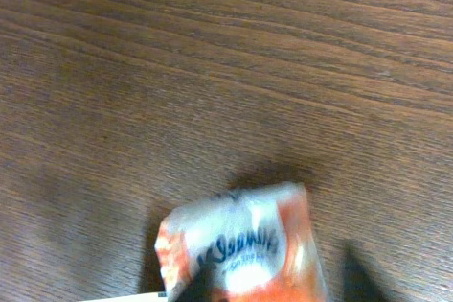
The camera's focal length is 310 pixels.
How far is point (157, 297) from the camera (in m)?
0.11
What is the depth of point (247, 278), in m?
0.09
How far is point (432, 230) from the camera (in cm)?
11.4
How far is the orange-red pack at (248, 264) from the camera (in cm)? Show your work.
Real size ≈ 5.2 cm
Endpoints: (164, 282), (315, 250)
Apparent size = √((315 - 164)² + (282 - 250)²) = 154 px
Depth = focal length × real size / apparent size = 310 × 5.2 / 154 = 10.5 cm
